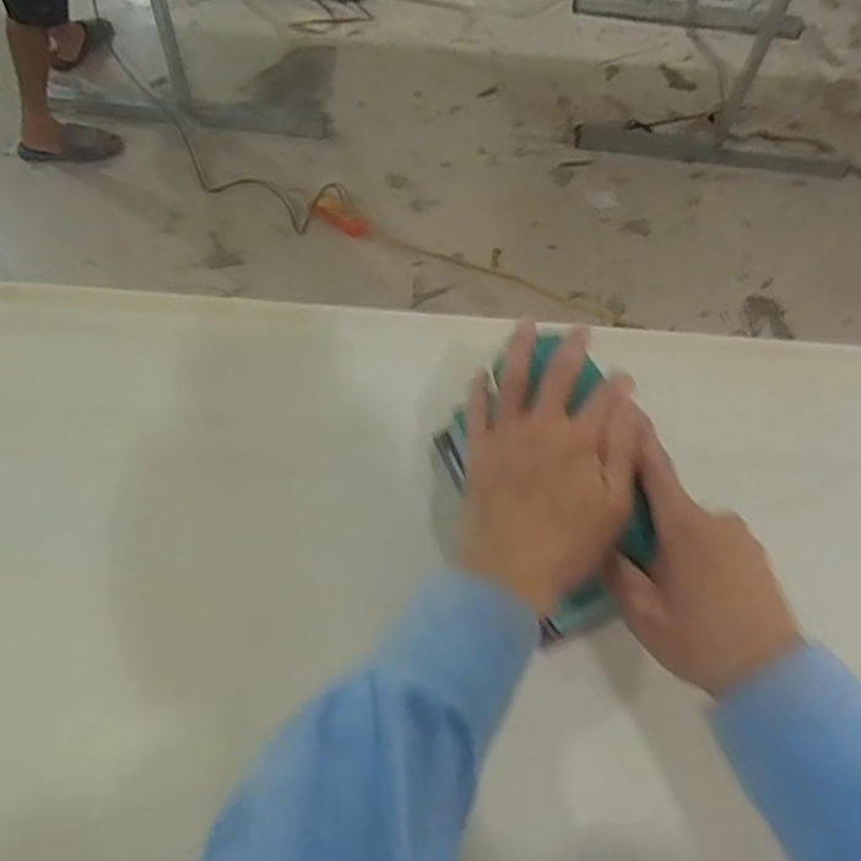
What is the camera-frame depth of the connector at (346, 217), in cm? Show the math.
Opposite edges: (317, 201), (368, 235)
True span parallel to the image plane ≈ 15.7 cm
Apparent span = √((368 − 317)² + (235 − 201)²) = 61 px
Focal length ≈ 690 px
Distance from the camera = focal length × true span / apparent span = 690 × 15.7 / 61 = 177.6 cm
